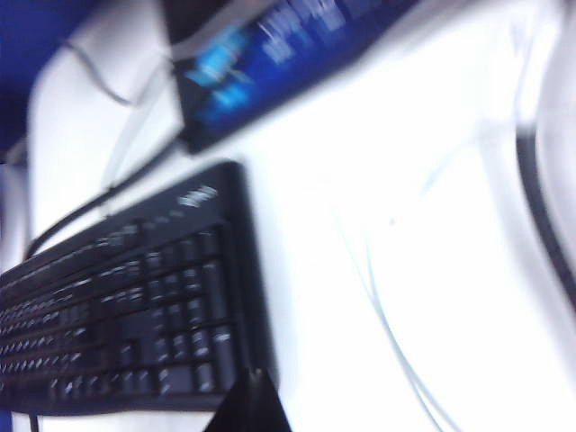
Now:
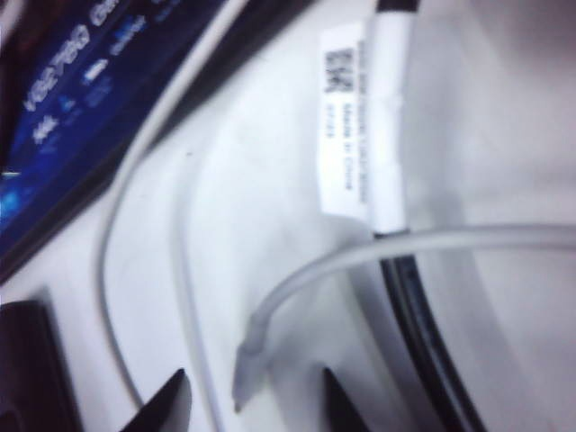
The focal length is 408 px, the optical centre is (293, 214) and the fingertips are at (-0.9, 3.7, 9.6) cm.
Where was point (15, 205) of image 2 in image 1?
[243, 100]
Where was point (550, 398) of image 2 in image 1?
out of view
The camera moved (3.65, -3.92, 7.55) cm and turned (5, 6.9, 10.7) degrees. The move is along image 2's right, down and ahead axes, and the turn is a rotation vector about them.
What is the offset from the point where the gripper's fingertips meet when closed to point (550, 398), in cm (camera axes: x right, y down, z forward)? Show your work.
In image 1: out of view, so can't triangulate
Estimated depth ≈ 7.7 cm
Right of the camera = (x - centre x) * depth / focal length = (550 - 293) * 7.7 / 408 = 4.9 cm
Down from the camera = (y - centre y) * depth / focal length = (398 - 214) * 7.7 / 408 = 3.5 cm
Offset = (right, down, depth) - fingertips = (4.9, 3.5, 7.7) - (-0.9, 3.7, 9.6) = (5.8, -0.2, -1.9) cm
Would the fingertips close on that exact spot? no
